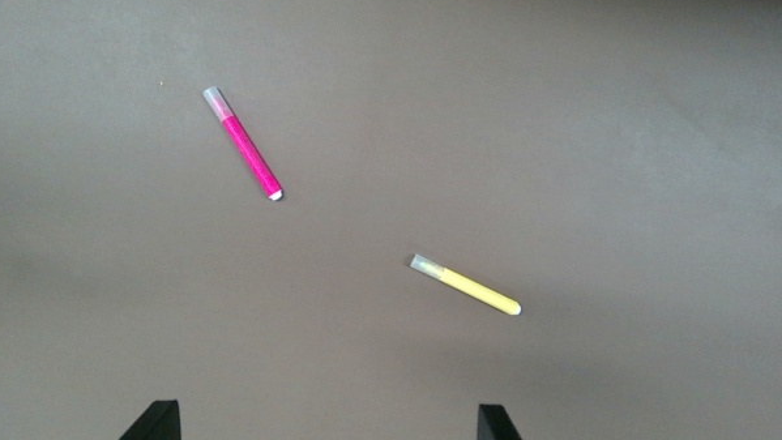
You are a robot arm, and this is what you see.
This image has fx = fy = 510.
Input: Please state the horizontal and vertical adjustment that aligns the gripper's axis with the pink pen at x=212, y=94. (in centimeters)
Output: 14.8 cm left, then 16.1 cm up.
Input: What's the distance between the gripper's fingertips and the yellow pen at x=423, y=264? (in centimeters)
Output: 40.2 cm.
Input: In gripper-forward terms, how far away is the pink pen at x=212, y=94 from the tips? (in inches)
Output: 15.2 in.
